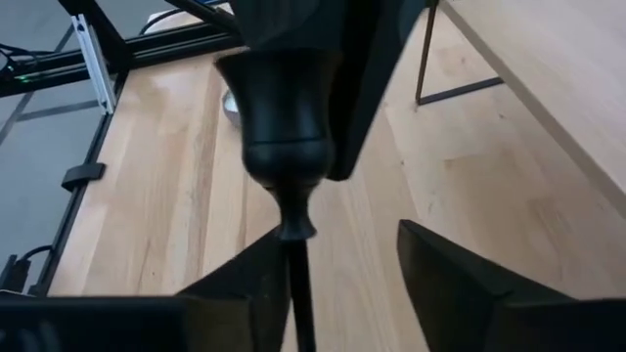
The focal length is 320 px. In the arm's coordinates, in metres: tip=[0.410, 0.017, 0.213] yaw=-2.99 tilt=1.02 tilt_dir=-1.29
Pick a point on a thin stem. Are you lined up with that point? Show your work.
Thin stem: at (296, 284)
Where the gripper would land if lowered vertically: (345, 230)
Offset right in the picture ≈ -0.013 m
Offset up in the picture ≈ -0.022 m
Picture right, in the arm's axes = (cos(yaw), sin(yaw)) = (cos(-2.99), sin(-2.99)) = (-0.989, -0.151)
Picture up, in the arm's axes = (-sin(yaw), cos(yaw)) = (0.151, -0.989)
Move = offset right · picture right + offset up · picture up = -0.013 · (-0.989, -0.151) + (-0.022) · (0.151, -0.989) = (0.010, 0.024) m
Target = tip + move = (0.410, 0.017) + (0.010, 0.024) = (0.420, 0.041) m
Length of the move = √(0.010² + 0.024²) = 0.026 m
Lined up (within 0.02 m)? 0.026 ≥ 0.02, so no
